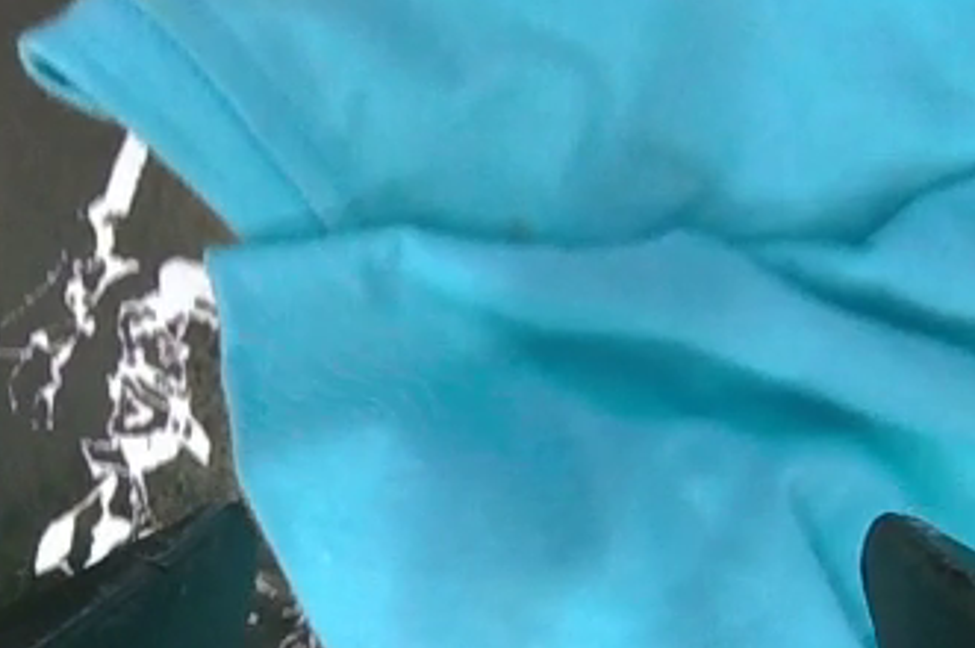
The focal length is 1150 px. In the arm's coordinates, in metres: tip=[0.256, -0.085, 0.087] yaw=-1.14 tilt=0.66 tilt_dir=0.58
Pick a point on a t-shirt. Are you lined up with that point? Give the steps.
T-shirt: at (805, 128)
Where the gripper would land, going straight down: (592, 456)
Gap right in the image ≈ 0.034 m
Gap up in the image ≈ 0.056 m
Image right, in the arm's axes = (cos(yaw), sin(yaw)) = (cos(-1.14), sin(-1.14)) = (0.418, -0.909)
Image up, in the arm's axes = (-sin(yaw), cos(yaw)) = (0.909, 0.418)
Move = gap right × image right + gap up × image up = 0.034 × (0.418, -0.909) + 0.056 × (0.909, 0.418) = (0.065, -0.007) m
Target = tip + move = (0.256, -0.085) + (0.065, -0.007) = (0.321, -0.092) m
Length of the move = √(0.065² + (-0.007)²) = 0.065 m
Lined up (within 0.02 m)? 0.065 ≥ 0.02, so no
